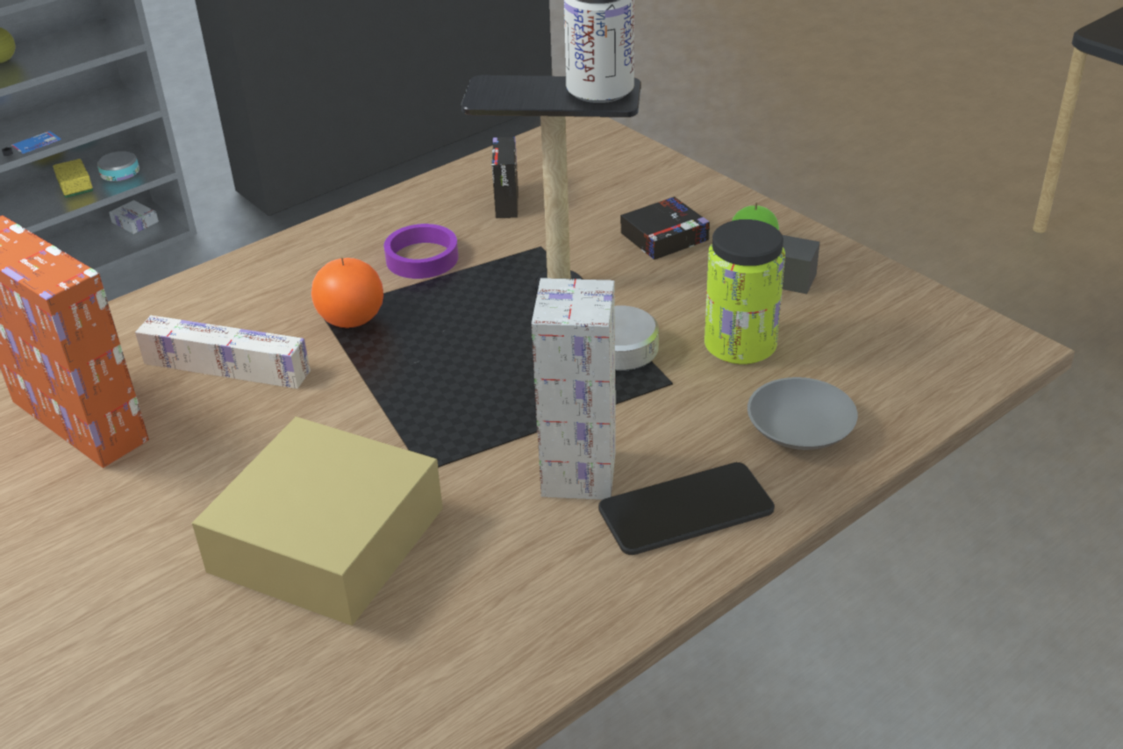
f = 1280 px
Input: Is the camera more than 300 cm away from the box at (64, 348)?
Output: No.
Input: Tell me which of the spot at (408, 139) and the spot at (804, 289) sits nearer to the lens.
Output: spot at (804, 289)
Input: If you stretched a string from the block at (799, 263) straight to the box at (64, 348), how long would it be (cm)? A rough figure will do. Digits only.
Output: 82
